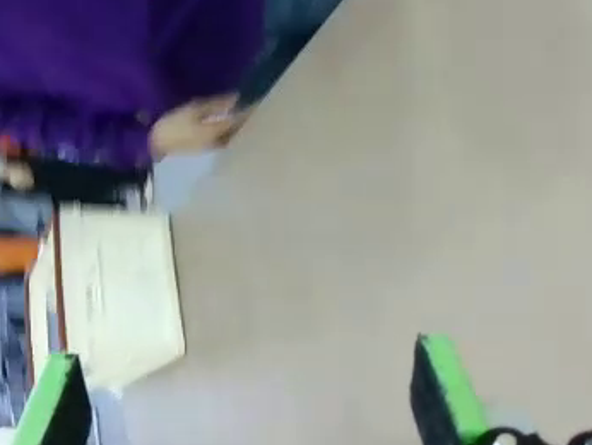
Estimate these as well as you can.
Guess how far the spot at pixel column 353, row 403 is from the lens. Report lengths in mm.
About 615 mm.

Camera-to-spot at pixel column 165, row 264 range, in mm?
About 1025 mm.

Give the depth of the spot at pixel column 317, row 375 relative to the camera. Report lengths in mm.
About 676 mm.

